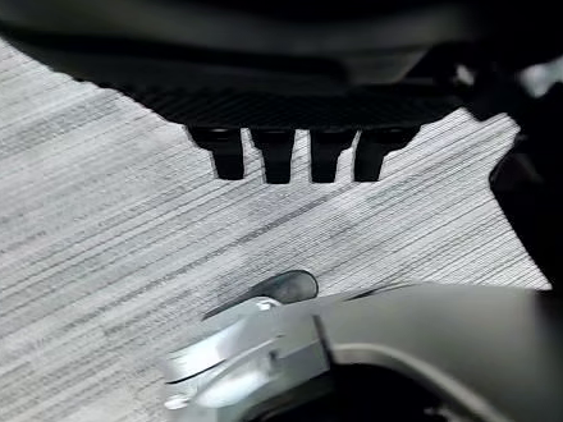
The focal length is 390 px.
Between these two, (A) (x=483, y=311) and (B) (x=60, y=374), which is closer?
(A) (x=483, y=311)

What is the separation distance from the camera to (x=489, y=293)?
114 mm

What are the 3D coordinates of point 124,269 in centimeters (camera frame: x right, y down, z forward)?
(-22.4, 8.5, 57.3)

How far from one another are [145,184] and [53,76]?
20.2cm

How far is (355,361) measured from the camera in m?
0.102

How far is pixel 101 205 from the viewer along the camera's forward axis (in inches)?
22.86

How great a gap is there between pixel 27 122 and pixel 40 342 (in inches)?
12.12

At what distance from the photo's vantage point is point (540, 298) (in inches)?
3.95

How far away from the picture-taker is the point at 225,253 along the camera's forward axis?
1.940 ft

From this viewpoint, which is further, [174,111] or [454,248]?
[454,248]

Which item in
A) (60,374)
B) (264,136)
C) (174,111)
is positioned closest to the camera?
(174,111)

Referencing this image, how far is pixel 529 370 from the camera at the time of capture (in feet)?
0.250

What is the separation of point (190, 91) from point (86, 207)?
1.868 ft

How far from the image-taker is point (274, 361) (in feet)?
0.394

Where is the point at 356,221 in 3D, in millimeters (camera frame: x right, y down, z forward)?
(121, 18, 618)

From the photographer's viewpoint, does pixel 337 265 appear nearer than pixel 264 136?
No

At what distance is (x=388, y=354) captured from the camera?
94mm

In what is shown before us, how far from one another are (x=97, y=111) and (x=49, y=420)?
43.4 centimetres

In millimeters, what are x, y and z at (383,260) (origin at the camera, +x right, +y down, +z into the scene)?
(165, 80, 616)

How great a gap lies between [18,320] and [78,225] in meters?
0.147

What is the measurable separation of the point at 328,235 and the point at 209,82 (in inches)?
21.87

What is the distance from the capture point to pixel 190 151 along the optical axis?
1.982 feet

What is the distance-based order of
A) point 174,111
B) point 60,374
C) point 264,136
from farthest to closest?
1. point 60,374
2. point 264,136
3. point 174,111
